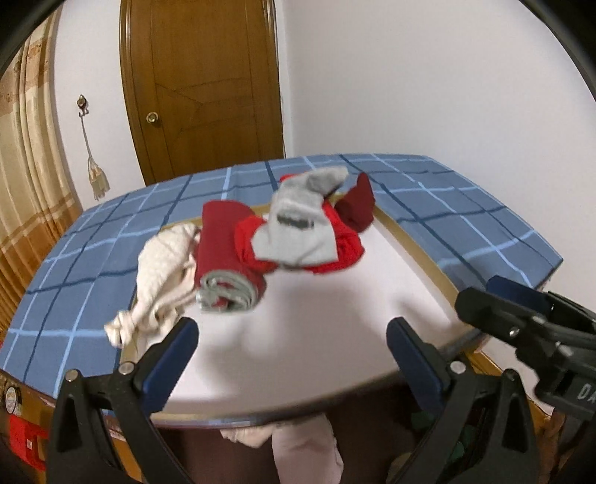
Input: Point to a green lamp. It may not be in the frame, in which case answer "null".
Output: null
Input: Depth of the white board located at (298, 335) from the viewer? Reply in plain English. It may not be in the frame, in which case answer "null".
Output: The distance between the lens and the white board located at (298, 335) is 16.4 centimetres.
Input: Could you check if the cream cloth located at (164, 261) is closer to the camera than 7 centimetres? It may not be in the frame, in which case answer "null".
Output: no
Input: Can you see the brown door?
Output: yes
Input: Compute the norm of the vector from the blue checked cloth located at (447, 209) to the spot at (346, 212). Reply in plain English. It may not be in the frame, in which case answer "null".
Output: A straight line from the blue checked cloth located at (447, 209) to the spot at (346, 212) would be 19.9 centimetres long.
